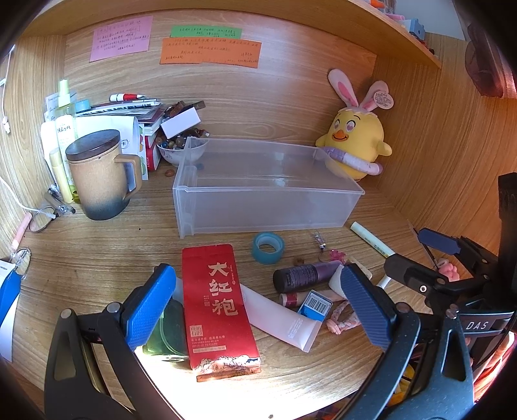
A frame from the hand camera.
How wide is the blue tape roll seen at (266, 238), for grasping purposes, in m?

0.037m

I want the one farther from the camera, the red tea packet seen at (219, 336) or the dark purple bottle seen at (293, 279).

the dark purple bottle

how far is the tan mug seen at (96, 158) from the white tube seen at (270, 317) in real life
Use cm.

26.4cm

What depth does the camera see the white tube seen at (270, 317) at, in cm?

16.3cm

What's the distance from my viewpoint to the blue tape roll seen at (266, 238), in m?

0.247m

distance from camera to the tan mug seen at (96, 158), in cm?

17.6cm

